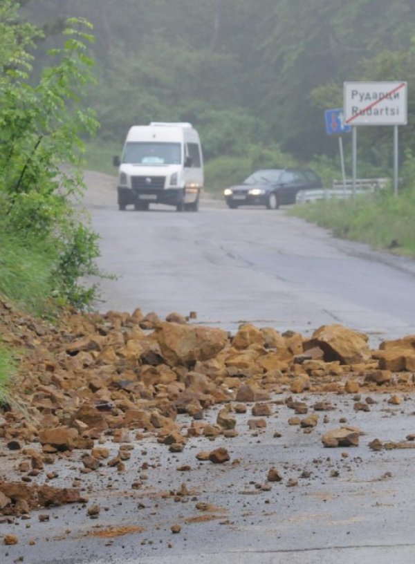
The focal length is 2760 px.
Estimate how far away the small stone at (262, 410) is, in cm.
1707.5
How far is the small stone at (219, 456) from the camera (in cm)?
1412.6
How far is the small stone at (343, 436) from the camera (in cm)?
1461.4
